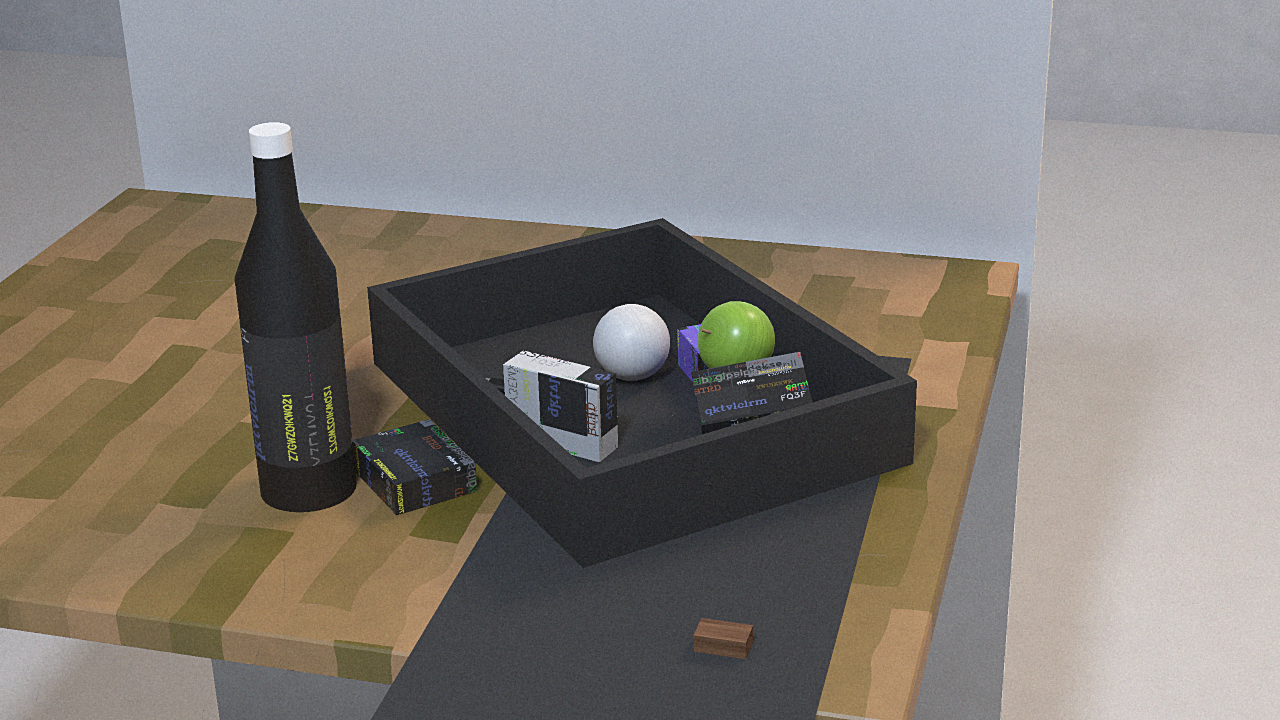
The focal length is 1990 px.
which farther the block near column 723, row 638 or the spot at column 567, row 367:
The spot at column 567, row 367
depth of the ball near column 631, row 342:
1.69 m
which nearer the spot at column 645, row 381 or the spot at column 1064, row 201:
The spot at column 645, row 381
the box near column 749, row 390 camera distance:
1.57 m
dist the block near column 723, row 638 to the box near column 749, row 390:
0.27 m
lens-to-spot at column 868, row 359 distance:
1.60 m
